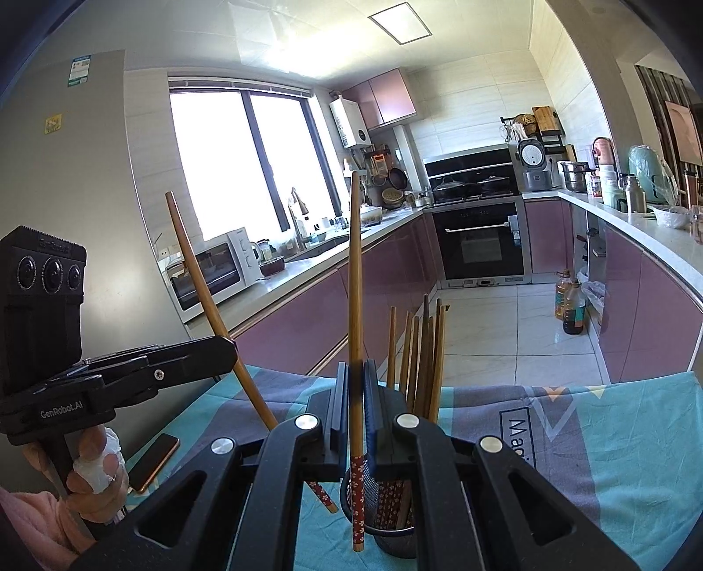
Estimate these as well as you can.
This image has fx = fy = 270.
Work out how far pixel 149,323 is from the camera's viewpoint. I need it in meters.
The camera is 0.494 meters from pixel 149,323.
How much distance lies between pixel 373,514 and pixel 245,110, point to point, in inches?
That's roughly 88.9 inches.
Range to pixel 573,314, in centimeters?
About 127.2 centimeters from the camera.
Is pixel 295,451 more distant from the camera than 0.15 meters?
No.
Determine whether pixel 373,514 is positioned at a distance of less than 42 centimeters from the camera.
Yes.
